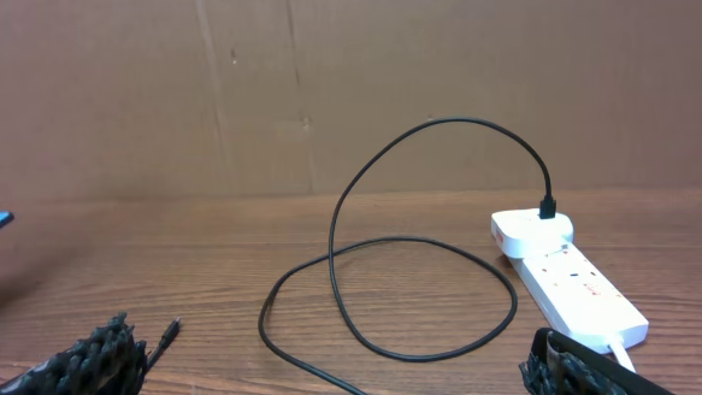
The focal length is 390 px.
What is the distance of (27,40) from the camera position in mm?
633

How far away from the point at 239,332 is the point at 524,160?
0.47 meters

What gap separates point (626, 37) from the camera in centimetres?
50.7

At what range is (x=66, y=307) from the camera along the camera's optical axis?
0.43m

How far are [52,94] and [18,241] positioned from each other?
0.26 m

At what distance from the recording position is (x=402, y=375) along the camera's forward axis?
0.31m

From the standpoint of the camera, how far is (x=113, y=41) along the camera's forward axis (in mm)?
614

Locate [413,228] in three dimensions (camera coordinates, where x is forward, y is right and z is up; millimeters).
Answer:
(521, 83, -41)

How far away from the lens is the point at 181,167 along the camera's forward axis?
681 mm

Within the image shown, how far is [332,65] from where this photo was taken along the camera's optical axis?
1.894 ft

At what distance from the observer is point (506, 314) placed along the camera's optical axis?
35.9 cm

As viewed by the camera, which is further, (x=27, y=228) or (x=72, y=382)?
(x=27, y=228)

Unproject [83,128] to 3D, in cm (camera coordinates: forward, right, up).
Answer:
(68.1, -47.7, 12.4)

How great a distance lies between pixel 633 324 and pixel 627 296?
75mm

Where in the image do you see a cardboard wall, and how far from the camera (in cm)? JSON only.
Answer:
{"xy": [319, 86], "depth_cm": 59.1}

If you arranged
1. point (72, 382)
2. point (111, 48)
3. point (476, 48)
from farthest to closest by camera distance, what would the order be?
point (111, 48) → point (476, 48) → point (72, 382)

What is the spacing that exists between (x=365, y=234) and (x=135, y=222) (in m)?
0.38

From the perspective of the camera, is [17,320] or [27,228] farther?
[27,228]
